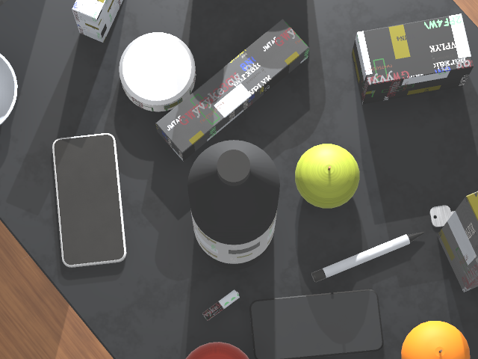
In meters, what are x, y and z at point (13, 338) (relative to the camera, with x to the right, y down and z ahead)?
(-0.369, 0.260, 2.335)

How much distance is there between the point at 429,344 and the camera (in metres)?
1.488

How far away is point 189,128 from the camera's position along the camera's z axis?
1.567 m

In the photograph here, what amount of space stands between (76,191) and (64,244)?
0.061 metres

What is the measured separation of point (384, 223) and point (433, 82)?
165mm

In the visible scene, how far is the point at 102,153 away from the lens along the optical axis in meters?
1.591

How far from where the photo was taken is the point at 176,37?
1597mm

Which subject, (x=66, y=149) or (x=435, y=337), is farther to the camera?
(x=66, y=149)

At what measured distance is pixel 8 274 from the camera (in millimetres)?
2359

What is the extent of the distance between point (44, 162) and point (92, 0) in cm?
19.1

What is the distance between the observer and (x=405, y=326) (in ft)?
5.109

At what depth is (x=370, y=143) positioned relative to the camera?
5.259ft

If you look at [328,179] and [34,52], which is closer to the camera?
[328,179]

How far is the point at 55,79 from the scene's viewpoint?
161.9cm

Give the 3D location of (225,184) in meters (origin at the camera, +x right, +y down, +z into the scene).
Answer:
(-0.013, 0.004, 1.292)

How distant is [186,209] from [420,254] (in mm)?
265

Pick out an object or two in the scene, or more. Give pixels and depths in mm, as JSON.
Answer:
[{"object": "key", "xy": [441, 215], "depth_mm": 1581}]
